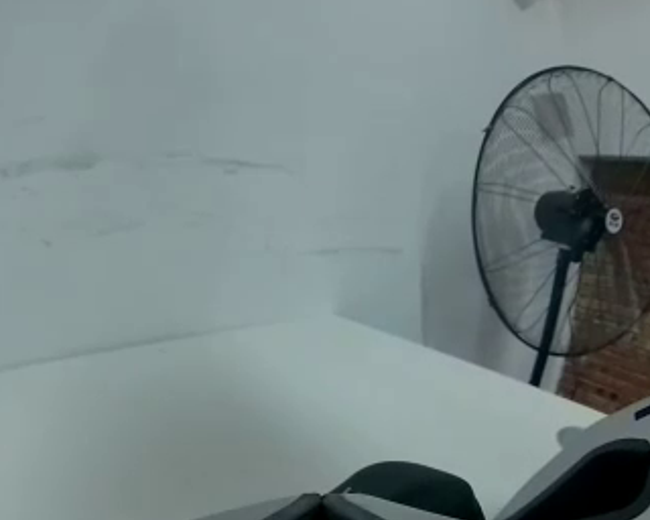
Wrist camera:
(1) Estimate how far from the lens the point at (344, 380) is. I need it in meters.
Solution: Somewhere near 0.333 m.
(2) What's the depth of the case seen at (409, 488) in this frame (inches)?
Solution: The camera is 4.3 in from the case seen at (409, 488).
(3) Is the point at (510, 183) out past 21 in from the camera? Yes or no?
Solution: yes
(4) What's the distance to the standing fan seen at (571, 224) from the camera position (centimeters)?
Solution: Roughly 72.1 cm from the viewpoint.
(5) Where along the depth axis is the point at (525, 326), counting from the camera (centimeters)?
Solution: It's about 74.0 cm away.
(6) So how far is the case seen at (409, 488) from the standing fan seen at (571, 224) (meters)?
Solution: Looks like 0.894 m.
